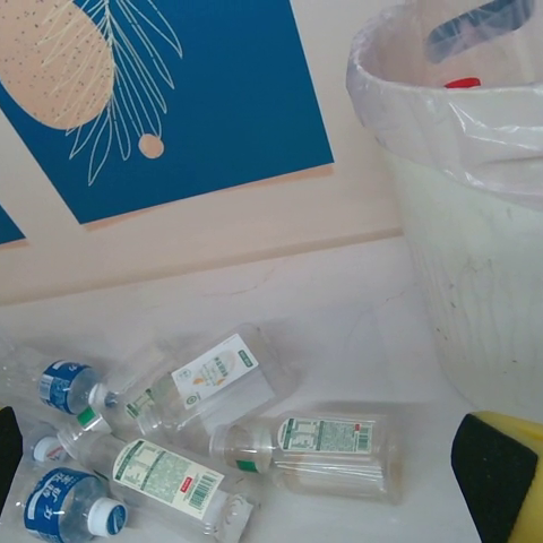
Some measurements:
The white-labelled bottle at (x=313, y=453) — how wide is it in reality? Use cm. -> about 6.5 centimeters
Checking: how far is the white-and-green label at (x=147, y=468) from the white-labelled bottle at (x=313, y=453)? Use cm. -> about 14.7 centimeters
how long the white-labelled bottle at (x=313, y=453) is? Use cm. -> about 16.7 centimeters
